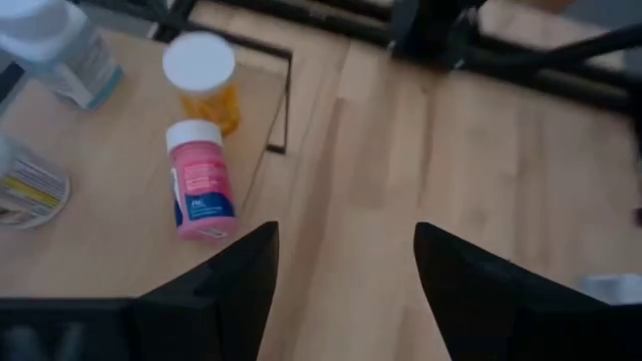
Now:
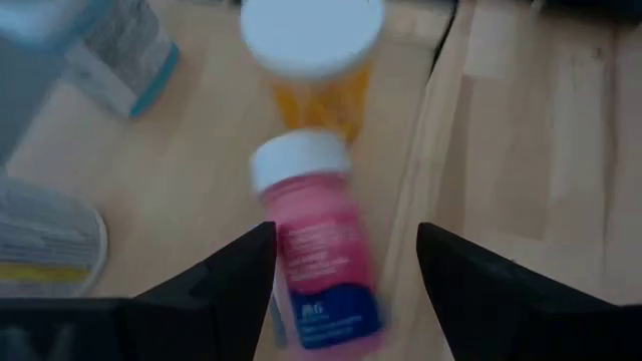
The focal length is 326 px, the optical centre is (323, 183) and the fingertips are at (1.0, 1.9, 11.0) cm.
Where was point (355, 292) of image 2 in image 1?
[219, 196]
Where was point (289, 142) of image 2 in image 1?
[187, 124]
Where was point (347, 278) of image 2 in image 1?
[216, 190]
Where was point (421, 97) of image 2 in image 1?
[277, 111]
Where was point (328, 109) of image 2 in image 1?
[211, 111]
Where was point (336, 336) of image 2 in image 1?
[209, 214]
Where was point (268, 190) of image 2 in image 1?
[175, 147]
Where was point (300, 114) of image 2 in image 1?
[196, 112]
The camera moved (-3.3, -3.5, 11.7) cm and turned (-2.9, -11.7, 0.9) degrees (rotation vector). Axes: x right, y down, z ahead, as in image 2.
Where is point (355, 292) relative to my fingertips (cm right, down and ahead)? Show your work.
Same point in image 1: (219, 196)
Lens distortion: small
Without the rotation = (219, 196) rotated by (2.9, 11.7, -0.9) degrees = (289, 180)
Parallax in y = 180 - 292 = -112 px
Pixels from centre = 180 - 183 = -3 px
Depth = (focal length * move down - pixels from centre * move ahead) / parallax = (326 * (-3.5) - (-3) * 11.7) / (-112) = (-1141 - (-35.1)) / (-112) = -1105.9 / (-112) = 9.9 cm
Right of the camera = (x - centre x) * depth / focal length = (355 - 323) * 9.9 / 326 = 1.0 cm
Down from the camera = (y - centre y) * depth / focal length = (292 - 183) * 9.9 / 326 = 3.3 cm
From the fingertips = (right, down, depth) - fingertips = (1.0, 3.3, 9.9) - (1.0, 1.9, 11.0) = (0.0, 1.4, -1.1) cm
If I closed now, would that point be between the fingertips? yes
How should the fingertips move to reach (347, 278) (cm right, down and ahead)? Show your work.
Same point in image 1: (216, 190)
Lens distortion: small
Without the rotation = (216, 190) rotated by (2.9, 11.7, -0.9) degrees = (286, 175)
Parallax in y = 175 - 278 = -103 px
Pixels from centre = 175 - 183 = -8 px
Depth = (focal length * move down - pixels from centre * move ahead) / parallax = (326 * (-3.5) - (-8) * 11.7) / (-103) = (-1141 - (-93.6)) / (-103) = -1047.4 / (-103) = 10.2 cm
Right of the camera = (x - centre x) * depth / focal length = (347 - 323) * 10.2 / 326 = 0.8 cm
Down from the camera = (y - centre y) * depth / focal length = (278 - 183) * 10.2 / 326 = 3.0 cm
From the fingertips = (right, down, depth) - fingertips = (0.8, 3.0, 10.2) - (1.0, 1.9, 11.0) = (-0.2, 1.1, -0.8) cm
If I closed now, would that point be between the fingertips? yes
